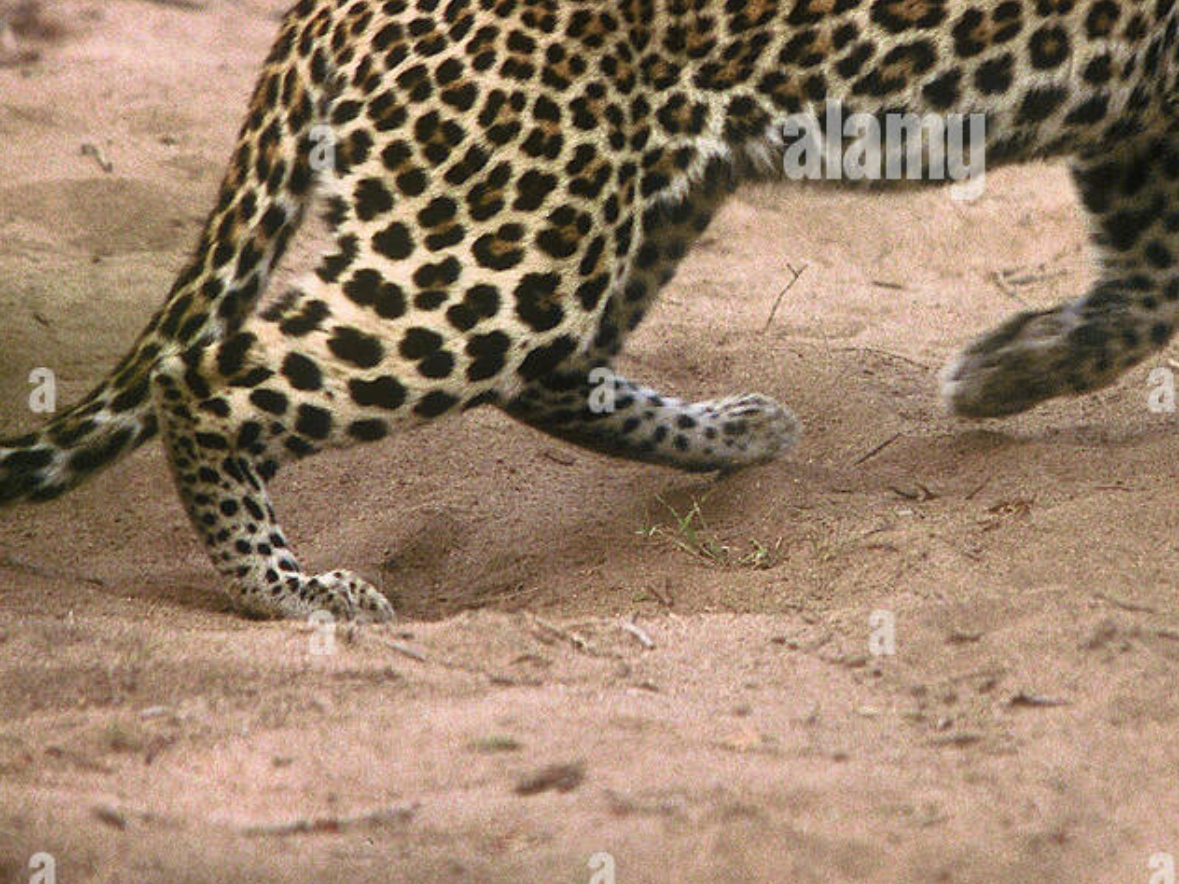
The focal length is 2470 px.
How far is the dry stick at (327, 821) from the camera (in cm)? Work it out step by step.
Edges: (241, 835), (416, 814)
Real size ≈ 31.0 cm
Size in pixels = √((416 - 241)² + (835 - 814)²) = 176 px
Distance from the camera = focal length · real size / size in pixels = 2470 · 31.0 / 176 = 435.1 cm
